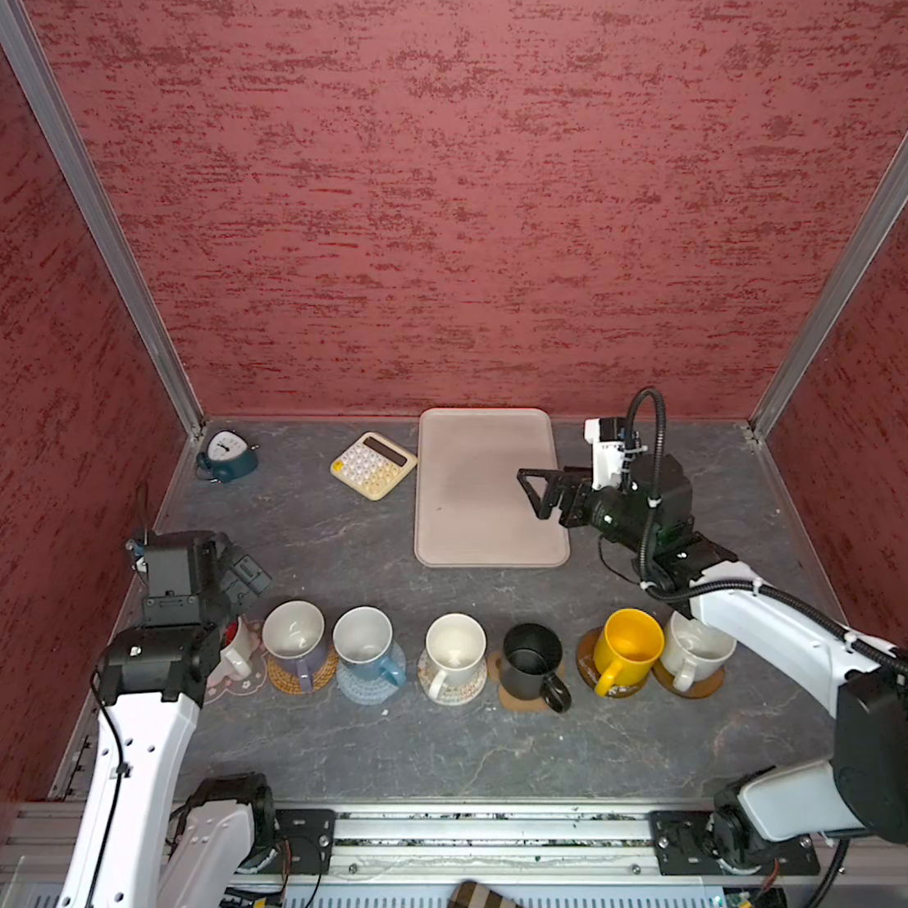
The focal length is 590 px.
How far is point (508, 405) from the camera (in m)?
1.239
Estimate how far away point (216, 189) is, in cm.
90.1
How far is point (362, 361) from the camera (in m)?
1.160
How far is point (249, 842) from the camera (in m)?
0.646
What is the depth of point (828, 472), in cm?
107.0
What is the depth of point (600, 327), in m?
1.085
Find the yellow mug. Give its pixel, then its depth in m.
(627, 645), 0.900 m
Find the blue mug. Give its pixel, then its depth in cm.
(362, 636), 88.7 cm
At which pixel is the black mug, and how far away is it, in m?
(531, 652), 0.901 m
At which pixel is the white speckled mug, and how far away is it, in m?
(691, 654), 0.814 m
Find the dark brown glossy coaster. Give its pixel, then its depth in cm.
(585, 654), 91.5 cm
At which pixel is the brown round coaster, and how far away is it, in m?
(701, 690), 0.869 m
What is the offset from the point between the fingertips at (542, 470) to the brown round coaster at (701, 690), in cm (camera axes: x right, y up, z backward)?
23.7, -32.2, -2.9
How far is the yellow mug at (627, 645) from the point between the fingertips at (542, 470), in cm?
30.5
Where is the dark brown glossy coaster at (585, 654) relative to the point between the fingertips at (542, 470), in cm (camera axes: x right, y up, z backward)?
7.7, -28.3, -7.5
